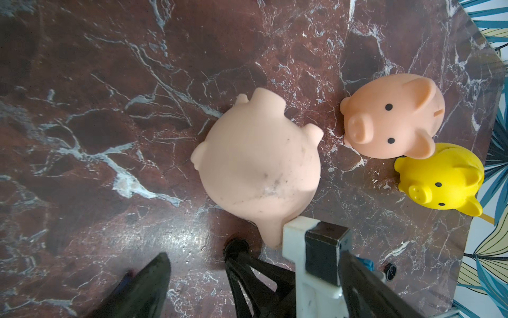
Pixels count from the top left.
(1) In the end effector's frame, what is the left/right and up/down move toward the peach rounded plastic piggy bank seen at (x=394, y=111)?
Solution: You'd move 6.3 inches to the right and 1.6 inches up.
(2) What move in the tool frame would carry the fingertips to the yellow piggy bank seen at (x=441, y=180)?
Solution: In the end effector's own frame, reaching the yellow piggy bank seen at (x=441, y=180) takes a move of 11.8 inches to the right, 2.7 inches down and 6.9 inches forward.
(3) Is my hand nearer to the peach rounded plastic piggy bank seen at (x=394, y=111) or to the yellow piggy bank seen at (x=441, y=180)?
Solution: Looks like the peach rounded plastic piggy bank.
